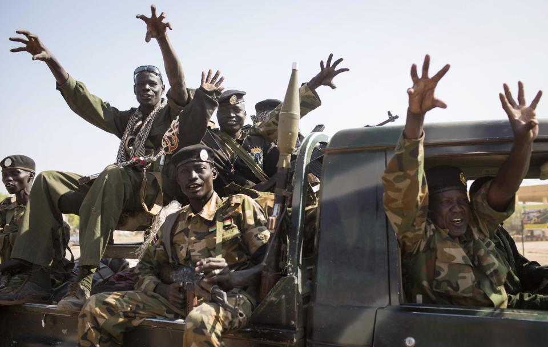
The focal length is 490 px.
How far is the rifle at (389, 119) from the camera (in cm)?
521.5
